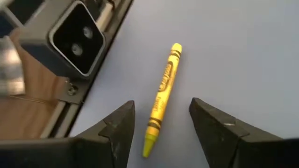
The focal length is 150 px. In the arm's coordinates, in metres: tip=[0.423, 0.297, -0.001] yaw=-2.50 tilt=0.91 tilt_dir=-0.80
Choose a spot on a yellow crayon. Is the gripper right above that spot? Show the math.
Yellow crayon: pixel (161, 95)
Where the gripper would land: (163, 108)
Gap right in the picture ~ -0.001 m
Gap up in the picture ~ 0.006 m
Picture right, in the arm's axes = (cos(yaw), sin(yaw)) = (cos(-2.50), sin(-2.50)) = (-0.801, -0.598)
Picture up, in the arm's axes = (-sin(yaw), cos(yaw)) = (0.598, -0.801)
Move = gap right * picture right + gap up * picture up = -0.001 * (-0.801, -0.598) + 0.006 * (0.598, -0.801) = (0.004, -0.004) m
New position = tip + move = (0.423, 0.297) + (0.004, -0.004) = (0.427, 0.293) m
Distance to move = sqrt(0.004**2 + (-0.004)**2) = 0.006 m
Lined up (within 0.02 m)? 0.006 < 0.02, so yes
